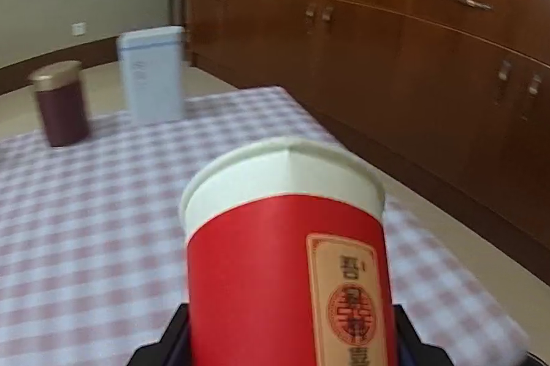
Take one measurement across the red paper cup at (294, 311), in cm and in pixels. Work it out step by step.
True span ~ 5.0 cm
Edges: (191, 320), (391, 304)
Apparent span = sqrt((391 - 191)**2 + (320 - 304)**2) = 201 px
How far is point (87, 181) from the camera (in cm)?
36.6
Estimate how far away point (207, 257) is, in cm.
9.0
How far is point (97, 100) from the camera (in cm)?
177.0
